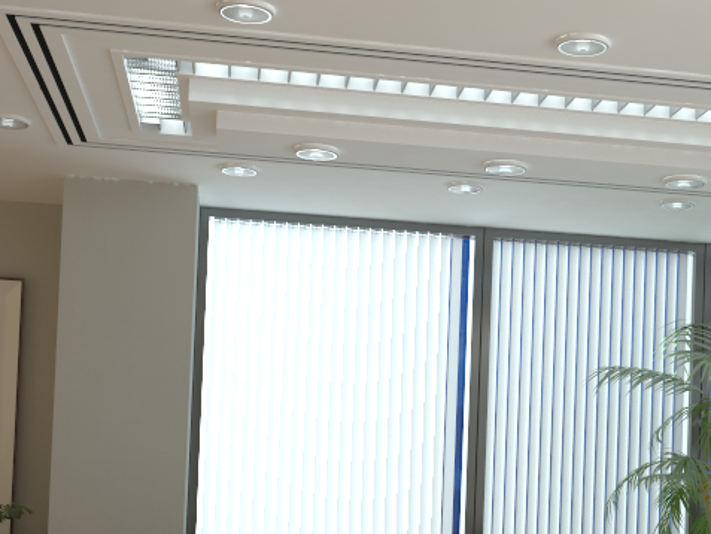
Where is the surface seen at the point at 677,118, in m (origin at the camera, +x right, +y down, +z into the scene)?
(1.55, -0.71, 6.37)

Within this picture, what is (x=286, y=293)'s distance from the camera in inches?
358

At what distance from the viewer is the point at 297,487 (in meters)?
8.91

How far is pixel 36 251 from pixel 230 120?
3.27m

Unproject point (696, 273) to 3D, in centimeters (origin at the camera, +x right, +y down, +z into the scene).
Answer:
(244, 4, 930)

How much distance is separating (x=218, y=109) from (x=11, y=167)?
2359mm

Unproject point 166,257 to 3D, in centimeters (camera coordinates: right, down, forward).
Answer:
(-115, -5, 830)

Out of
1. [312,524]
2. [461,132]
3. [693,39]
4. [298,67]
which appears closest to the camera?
[693,39]

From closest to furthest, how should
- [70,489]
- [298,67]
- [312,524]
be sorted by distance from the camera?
[298,67]
[70,489]
[312,524]

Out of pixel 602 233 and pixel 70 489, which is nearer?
pixel 70 489

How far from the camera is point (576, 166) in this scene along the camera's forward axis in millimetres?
6624

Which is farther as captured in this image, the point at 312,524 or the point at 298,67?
the point at 312,524

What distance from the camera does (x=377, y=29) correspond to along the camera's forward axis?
541cm

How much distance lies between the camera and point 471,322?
9.09 meters

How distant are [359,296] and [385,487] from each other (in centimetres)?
132

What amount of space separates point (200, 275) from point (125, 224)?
0.81 m

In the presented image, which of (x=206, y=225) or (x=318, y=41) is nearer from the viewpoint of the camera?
(x=318, y=41)

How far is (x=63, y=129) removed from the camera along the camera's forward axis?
7.21 m

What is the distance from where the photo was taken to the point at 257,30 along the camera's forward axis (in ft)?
18.1

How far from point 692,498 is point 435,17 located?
490 centimetres

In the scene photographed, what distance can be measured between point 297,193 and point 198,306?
3.59 feet

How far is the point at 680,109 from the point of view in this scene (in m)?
6.38

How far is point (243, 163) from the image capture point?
25.5 ft
